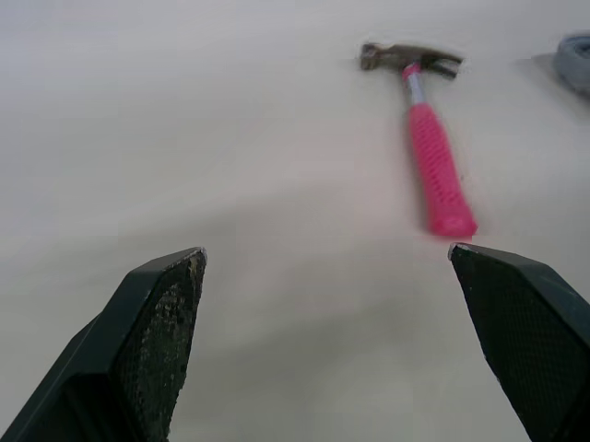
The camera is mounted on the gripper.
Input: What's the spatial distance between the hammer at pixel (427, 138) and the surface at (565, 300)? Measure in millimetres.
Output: roughly 153 mm
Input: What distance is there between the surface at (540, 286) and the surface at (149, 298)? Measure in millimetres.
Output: The distance is about 74 mm.
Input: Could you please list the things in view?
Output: Pink-handled hammer, partial grey object, two dark gripper fingers, pale surface
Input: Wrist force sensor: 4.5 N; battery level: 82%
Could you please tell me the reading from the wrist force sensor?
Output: 4.5 N
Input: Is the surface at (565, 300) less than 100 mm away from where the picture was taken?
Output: Yes.
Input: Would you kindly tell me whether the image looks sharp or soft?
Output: Somewhat soft and blurry
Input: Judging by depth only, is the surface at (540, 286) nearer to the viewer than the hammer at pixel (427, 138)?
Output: Yes.
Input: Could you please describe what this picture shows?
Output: A small hammer with a pink handle lies on a pale surface, with a grey object partly visible at the right edge and two dark gripper fingers in the foreground.
